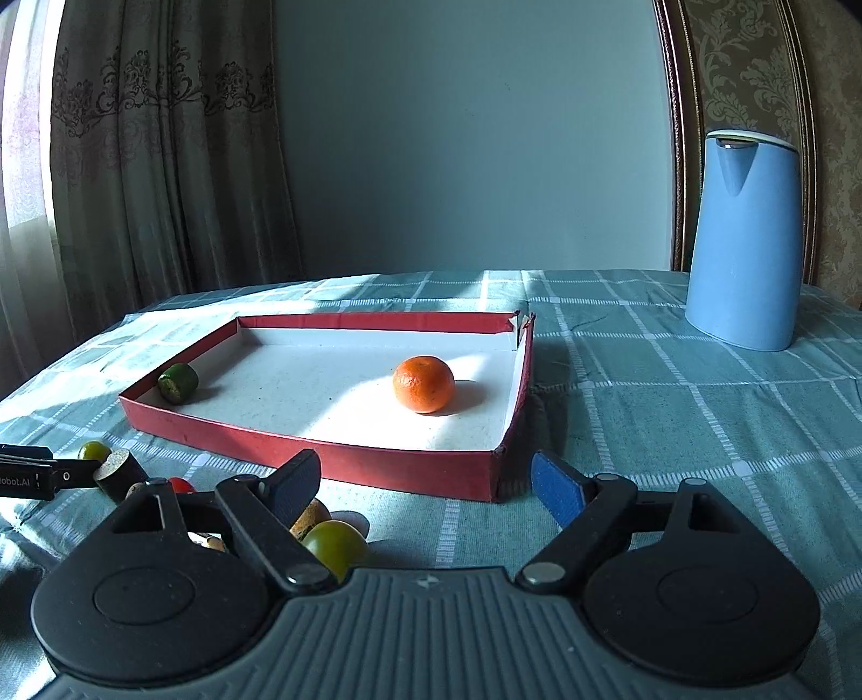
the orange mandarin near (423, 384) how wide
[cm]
approximately 4.3 cm
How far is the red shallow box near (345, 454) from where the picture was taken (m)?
approximately 0.208 m
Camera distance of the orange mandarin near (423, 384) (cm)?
approximately 27.0 cm
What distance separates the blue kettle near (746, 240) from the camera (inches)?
approximately 11.9 in
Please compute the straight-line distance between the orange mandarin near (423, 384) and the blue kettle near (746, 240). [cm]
approximately 35.7 cm
